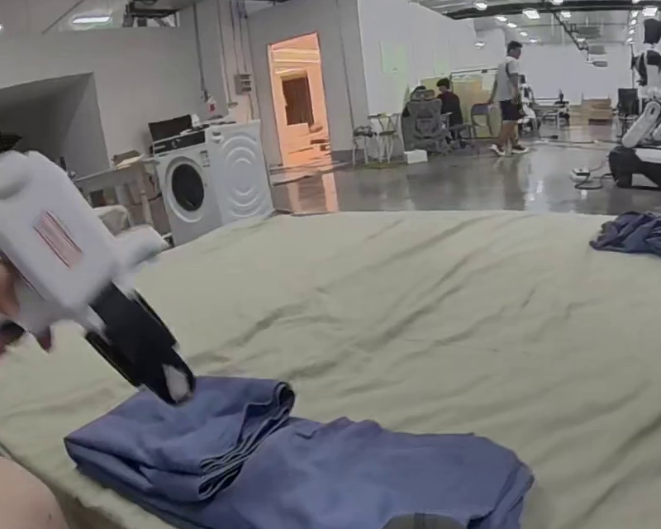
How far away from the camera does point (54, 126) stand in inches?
287.78

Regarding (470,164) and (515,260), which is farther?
(470,164)

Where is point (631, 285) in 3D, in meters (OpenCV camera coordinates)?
(0.467, 0.023, 0.631)

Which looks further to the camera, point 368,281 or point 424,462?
point 368,281

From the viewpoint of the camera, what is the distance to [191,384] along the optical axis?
398mm

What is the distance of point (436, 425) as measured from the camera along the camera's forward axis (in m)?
0.413

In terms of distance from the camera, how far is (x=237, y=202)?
3.358 metres

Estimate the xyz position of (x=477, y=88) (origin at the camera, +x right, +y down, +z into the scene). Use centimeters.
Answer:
(230.9, -296.3, 721.6)

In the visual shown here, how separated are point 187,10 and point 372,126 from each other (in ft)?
13.945

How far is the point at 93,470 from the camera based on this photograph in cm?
39.6

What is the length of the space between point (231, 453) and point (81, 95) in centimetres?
827.2

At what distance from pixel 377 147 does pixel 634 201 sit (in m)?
4.565

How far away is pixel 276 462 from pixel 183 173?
3.217 m

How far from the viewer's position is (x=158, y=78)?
7.679 meters

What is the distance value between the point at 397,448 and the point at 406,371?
19.0cm

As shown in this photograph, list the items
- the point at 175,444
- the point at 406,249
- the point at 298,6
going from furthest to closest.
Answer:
the point at 298,6
the point at 406,249
the point at 175,444

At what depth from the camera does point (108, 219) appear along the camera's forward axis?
1.995 m

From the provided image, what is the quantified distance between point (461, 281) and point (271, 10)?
8.628m

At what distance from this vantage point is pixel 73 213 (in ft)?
1.021

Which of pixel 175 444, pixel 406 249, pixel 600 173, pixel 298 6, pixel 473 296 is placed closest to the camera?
pixel 175 444

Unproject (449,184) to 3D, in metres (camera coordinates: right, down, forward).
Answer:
(1.227, -0.862, 4.836)

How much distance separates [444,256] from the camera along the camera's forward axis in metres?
0.899

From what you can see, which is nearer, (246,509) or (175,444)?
(246,509)
